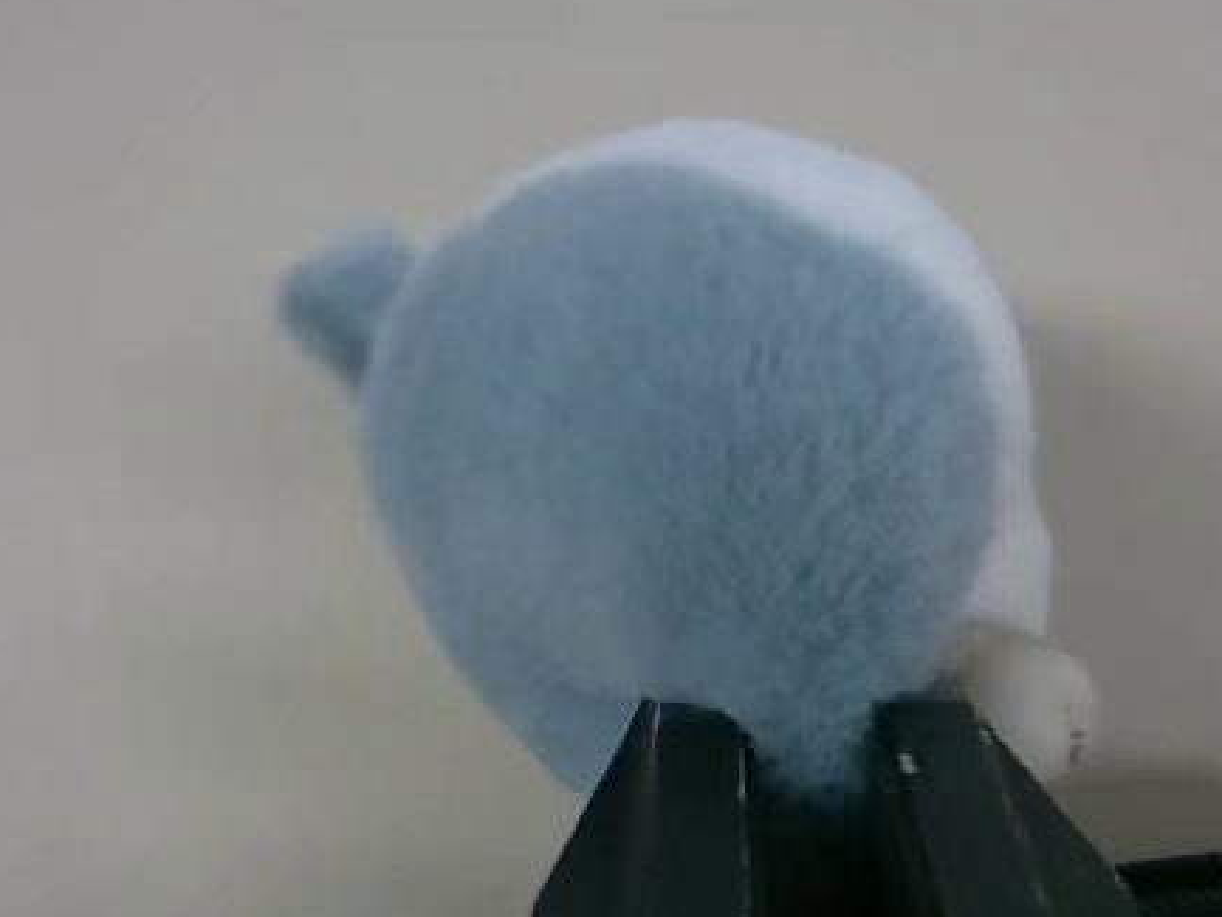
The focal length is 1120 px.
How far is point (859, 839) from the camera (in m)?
0.080
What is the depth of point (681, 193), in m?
0.083
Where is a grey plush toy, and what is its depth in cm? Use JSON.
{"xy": [706, 430], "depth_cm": 8.0}
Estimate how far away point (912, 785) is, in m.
0.072
